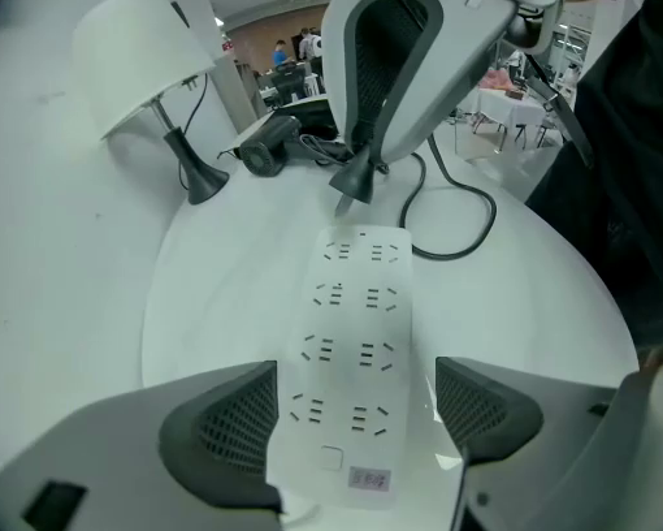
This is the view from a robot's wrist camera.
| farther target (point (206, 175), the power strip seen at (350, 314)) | point (206, 175) |
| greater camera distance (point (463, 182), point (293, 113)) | point (293, 113) |
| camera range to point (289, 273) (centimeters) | 20.9 |
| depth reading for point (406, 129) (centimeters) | 7.8 |
